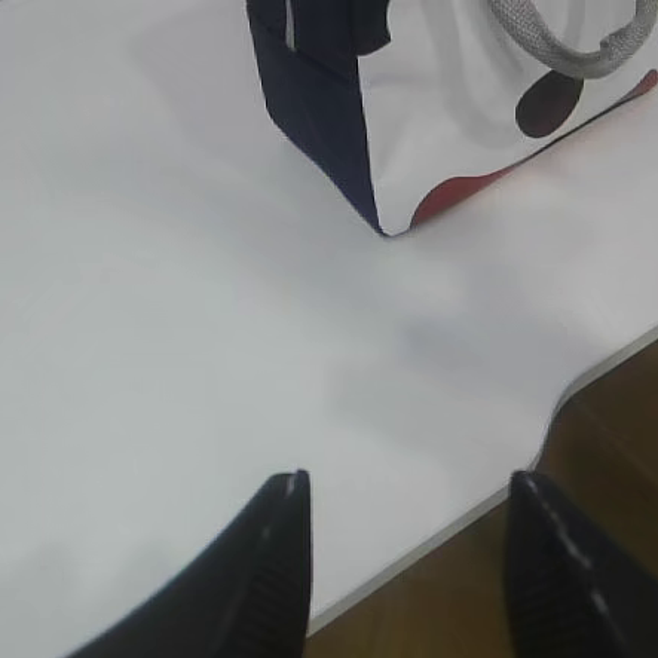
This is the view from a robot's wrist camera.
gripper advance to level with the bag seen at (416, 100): 0.285 m
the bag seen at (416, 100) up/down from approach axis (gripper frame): up: 0.053 m
